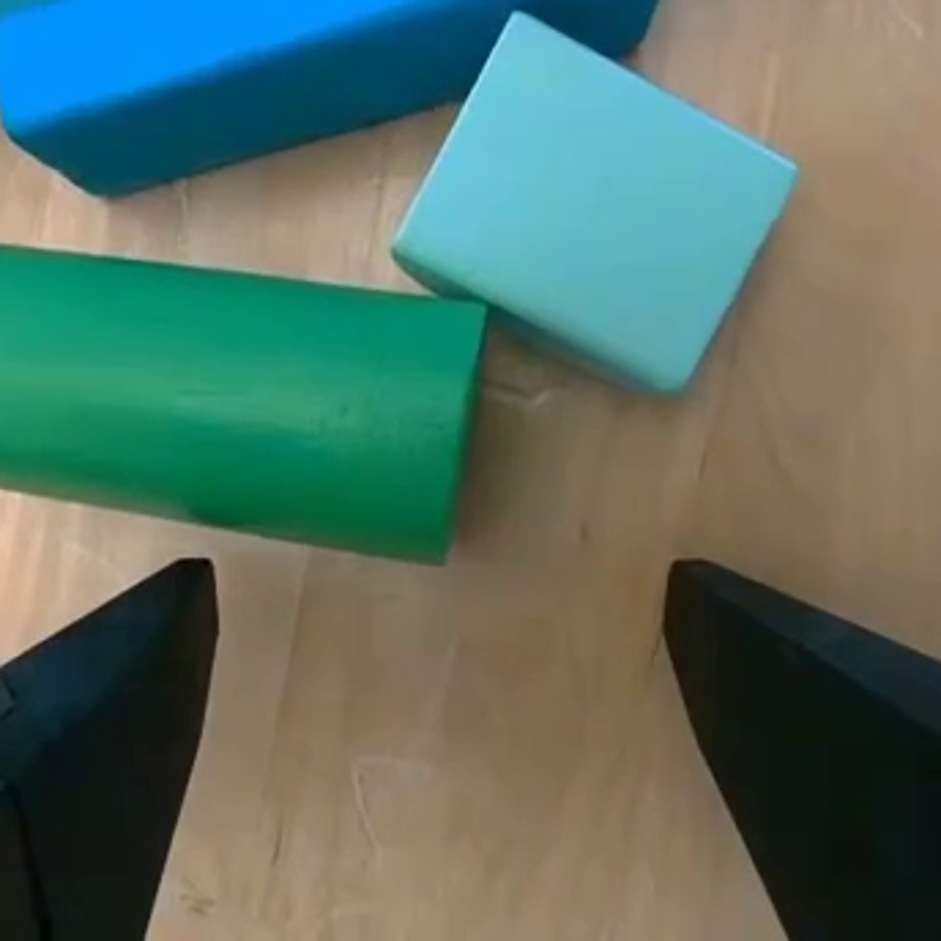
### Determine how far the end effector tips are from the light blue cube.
5.1 centimeters

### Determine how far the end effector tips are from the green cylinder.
4.1 centimeters

